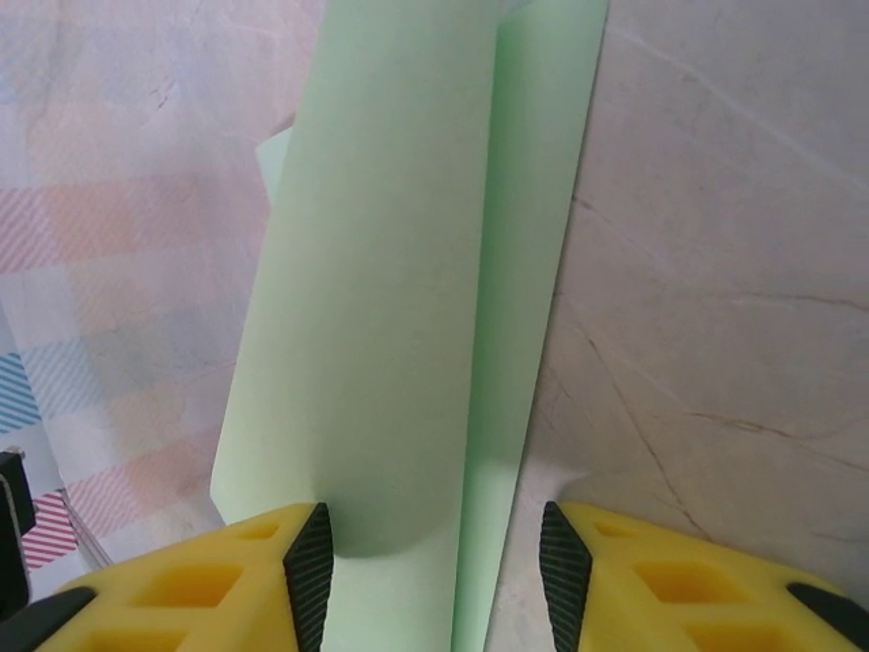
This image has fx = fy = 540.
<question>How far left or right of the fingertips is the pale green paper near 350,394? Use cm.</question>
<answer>The off-center distance of the pale green paper near 350,394 from the gripper centerline is 1.5 cm left.</answer>
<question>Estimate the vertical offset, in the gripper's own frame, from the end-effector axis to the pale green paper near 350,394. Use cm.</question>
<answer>The up/down move of the end effector in its own frame that lines it up with the pale green paper near 350,394 is 2.2 cm up.</answer>
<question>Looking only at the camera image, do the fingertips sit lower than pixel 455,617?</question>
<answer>No.</answer>
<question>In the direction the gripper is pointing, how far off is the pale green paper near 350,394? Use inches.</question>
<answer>The forward distance from the fingertips along the approach axis to the pale green paper near 350,394 is 0.3 in.</answer>
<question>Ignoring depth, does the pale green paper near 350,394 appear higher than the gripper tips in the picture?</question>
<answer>Yes.</answer>
